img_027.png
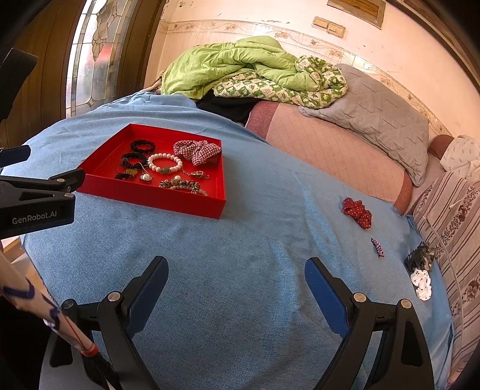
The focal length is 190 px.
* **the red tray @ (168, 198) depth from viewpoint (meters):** 0.234
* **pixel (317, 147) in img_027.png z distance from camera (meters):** 0.629
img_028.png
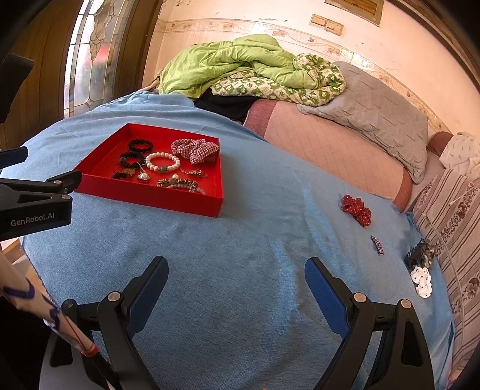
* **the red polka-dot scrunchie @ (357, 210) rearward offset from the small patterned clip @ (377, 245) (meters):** 0.049
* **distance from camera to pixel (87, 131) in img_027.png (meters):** 0.343
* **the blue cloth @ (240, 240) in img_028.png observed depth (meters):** 0.242
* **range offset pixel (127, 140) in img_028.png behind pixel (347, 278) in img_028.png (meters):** 0.125
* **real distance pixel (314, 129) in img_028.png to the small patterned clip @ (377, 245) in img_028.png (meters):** 0.482
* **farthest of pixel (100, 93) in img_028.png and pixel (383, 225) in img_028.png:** pixel (100, 93) in img_028.png
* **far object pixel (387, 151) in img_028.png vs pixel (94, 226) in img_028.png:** pixel (387, 151) in img_028.png
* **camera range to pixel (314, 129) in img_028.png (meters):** 0.613
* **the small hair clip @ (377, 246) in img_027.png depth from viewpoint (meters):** 0.323
